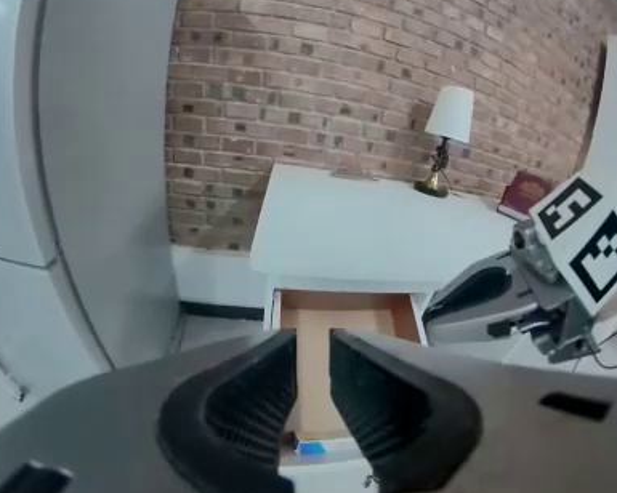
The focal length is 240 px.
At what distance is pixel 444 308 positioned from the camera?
22.3 cm

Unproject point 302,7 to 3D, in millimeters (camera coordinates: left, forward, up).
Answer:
(23, 541, 746)

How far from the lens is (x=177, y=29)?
0.533 meters

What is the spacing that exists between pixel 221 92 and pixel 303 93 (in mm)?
273

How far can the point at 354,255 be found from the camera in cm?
39.1

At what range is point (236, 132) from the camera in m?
0.745

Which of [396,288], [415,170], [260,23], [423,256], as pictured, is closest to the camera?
[396,288]

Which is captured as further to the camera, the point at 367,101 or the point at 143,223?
the point at 367,101

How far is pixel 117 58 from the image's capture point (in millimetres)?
333

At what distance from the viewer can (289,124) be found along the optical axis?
75.0 cm

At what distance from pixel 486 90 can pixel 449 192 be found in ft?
1.535

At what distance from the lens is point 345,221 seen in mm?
497

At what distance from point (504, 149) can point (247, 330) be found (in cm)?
145.0

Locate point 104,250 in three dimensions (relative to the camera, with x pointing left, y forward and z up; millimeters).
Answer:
(459, 462, -25)

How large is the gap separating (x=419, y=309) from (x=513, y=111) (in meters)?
1.042

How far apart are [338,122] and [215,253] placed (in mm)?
710

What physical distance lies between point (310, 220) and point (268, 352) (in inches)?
15.16

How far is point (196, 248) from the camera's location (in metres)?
0.970

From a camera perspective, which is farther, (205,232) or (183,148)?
(205,232)

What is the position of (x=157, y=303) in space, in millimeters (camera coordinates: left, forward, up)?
(541, 808, -220)

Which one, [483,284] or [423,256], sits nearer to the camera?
[483,284]

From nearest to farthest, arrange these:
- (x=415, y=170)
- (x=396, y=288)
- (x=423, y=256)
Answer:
(x=396, y=288) < (x=423, y=256) < (x=415, y=170)

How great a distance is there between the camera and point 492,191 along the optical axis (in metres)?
0.988
